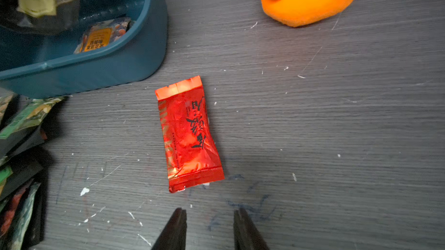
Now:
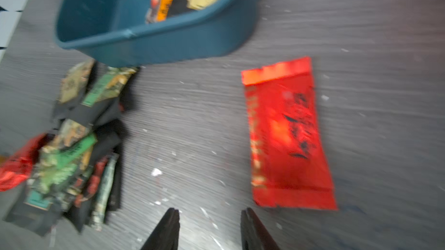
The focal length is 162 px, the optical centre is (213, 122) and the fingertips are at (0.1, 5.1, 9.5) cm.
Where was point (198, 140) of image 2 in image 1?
[124, 152]
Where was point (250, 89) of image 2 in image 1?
[162, 103]
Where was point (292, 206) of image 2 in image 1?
[197, 186]
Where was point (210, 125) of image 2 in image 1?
[134, 137]
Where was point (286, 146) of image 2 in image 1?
[189, 141]
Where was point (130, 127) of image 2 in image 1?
[56, 154]
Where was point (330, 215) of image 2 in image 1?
[223, 186]
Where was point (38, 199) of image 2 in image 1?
out of view
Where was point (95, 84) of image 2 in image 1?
[15, 117]
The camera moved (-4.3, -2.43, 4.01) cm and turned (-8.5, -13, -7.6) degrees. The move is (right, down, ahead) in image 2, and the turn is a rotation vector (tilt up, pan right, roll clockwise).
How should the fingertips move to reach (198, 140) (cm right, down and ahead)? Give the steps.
Match in image 1: (124, 152)
Lens distortion: small
With the camera's turn undone = (124, 152) rotated by (8.5, 13, 7.6) degrees = (167, 118)
Shift in x = 167 − 198 = -31 px
Pixels from centre = 167 − 213 = -46 px
Depth = (focal length × move right − pixels from centre × move ahead) ÷ shift = (162 × (-4.3) − (-46) × 4.01) ÷ (-31) = (-696.6 − (-184.46)) ÷ (-31) = -512.14 ÷ (-31) = 16.5 cm
Right of the camera ≈ -1.6 cm
Down from the camera ≈ 1.6 cm
From the fingertips = (right, down, depth) − fingertips = (-1.6, 1.6, 16.5) − (0.1, 5.1, 9.5) = (-1.7, -3.5, 7.0) cm
If I closed now, would that point be between the fingertips? no
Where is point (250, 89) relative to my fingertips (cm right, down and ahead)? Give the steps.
Match in image 1: (162, 103)
Lens distortion: small
With the camera's turn undone = (162, 103) rotated by (8.5, 13, 7.6) degrees = (204, 75)
Shift in x = 204 − 250 = -46 px
Pixels from centre = 204 − 213 = -9 px
Depth = (focal length × move right − pixels from centre × move ahead) ÷ shift = (162 × (-4.3) − (-9) × 4.01) ÷ (-46) = (-696.6 − (-36.09)) ÷ (-46) = -660.51 ÷ (-46) = 14.4 cm
Right of the camera = (x − centre x) × depth ÷ focal length = (250 − 213) × 14.4 ÷ 162 = 3.3 cm
Down from the camera = (y − centre y) × depth ÷ focal length = (89 − 122) × 14.4 ÷ 162 = -2.9 cm
From the fingertips = (right, down, depth) − fingertips = (3.3, -2.9, 14.4) − (0.1, 5.1, 9.5) = (3.2, -8.0, 4.9) cm
If I closed now, would that point be between the fingertips? no
